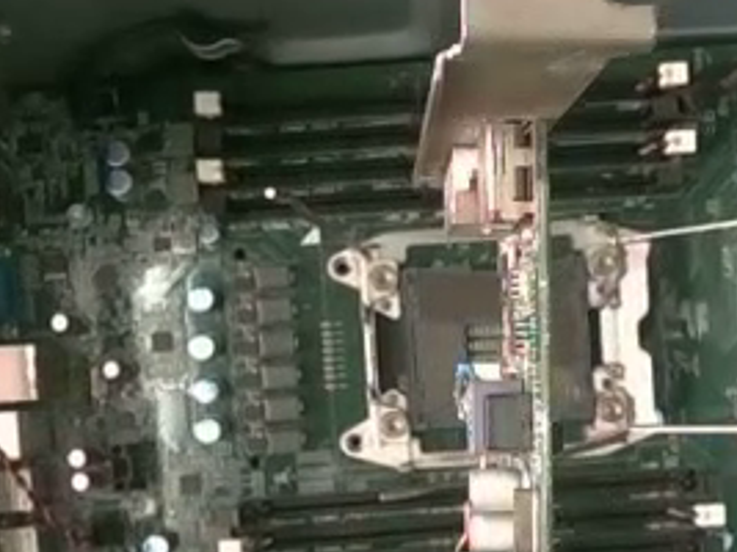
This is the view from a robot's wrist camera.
Operator: I'd like the distance from the camera to the spot at pixel (x=166, y=255). I need it in inches.
Robot: I'd say 13.9 in.
Operator: Estimate depth: the spot at pixel (x=307, y=26). I need it in inches.
Robot: 12.9 in from the camera.
Operator: If you stretched a string from the spot at pixel (x=166, y=255) straight to the spot at pixel (x=307, y=26), how long would it be (inches)?
Robot: Roughly 3.3 in in a straight line.
Operator: How far are the spot at pixel (x=702, y=153) and the spot at pixel (x=144, y=31) from each other (inches)?
Robot: About 6.8 in.
Operator: Report the depth value at the spot at pixel (x=75, y=550). I need it in inches.
Robot: About 13.6 in from the camera.
Operator: Please tell me the depth of the spot at pixel (x=280, y=70) as seen from the camera. I need it in inches.
Robot: Close to 13.9 in.
